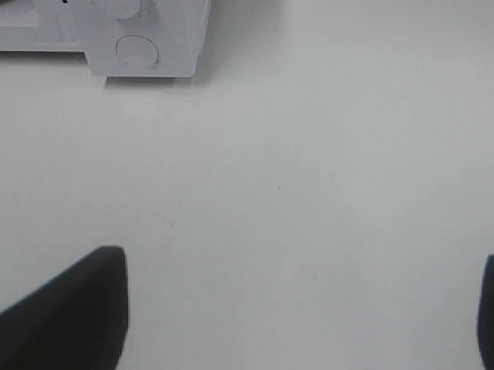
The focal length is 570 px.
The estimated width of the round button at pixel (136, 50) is 3.6 centimeters.
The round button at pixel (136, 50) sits 49.3 centimeters from the camera.
